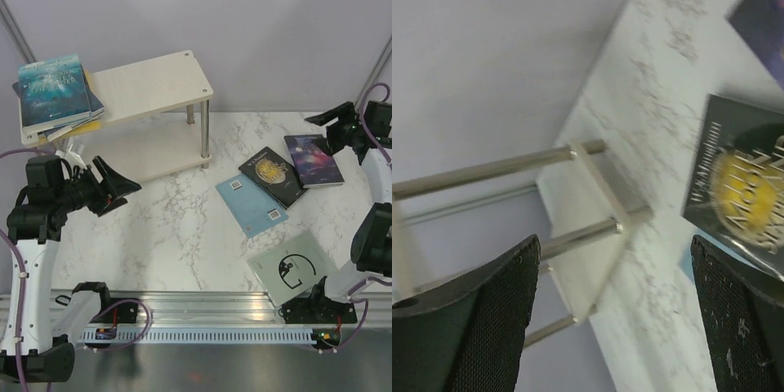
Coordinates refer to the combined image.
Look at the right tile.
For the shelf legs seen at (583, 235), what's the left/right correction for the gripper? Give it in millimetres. 46 mm to the left
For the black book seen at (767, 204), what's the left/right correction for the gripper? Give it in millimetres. 142 mm to the right
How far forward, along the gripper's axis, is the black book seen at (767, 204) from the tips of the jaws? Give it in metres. 0.11 m
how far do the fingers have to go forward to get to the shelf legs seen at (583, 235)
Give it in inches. 7 in
